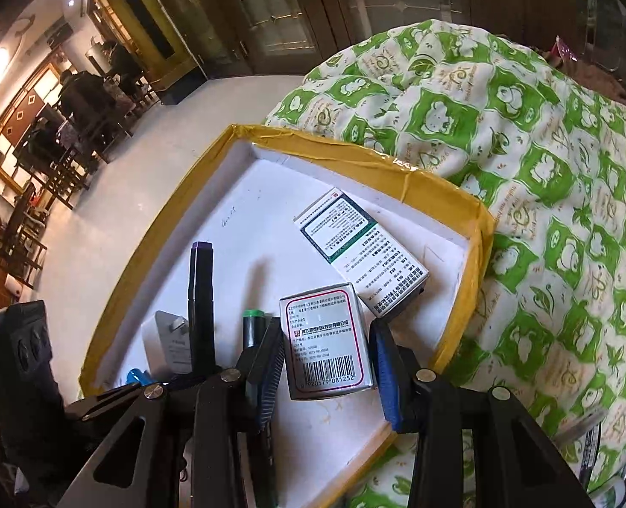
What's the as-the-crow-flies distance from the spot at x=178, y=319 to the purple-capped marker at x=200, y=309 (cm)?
Looks like 4.1 cm.
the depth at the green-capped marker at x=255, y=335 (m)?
About 0.154 m.
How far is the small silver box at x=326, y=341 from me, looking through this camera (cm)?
Its depth is about 10.2 cm.
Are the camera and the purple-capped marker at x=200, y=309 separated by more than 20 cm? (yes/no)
No
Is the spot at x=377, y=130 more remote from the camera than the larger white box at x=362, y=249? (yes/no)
Yes
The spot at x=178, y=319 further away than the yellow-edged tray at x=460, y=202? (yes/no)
Yes
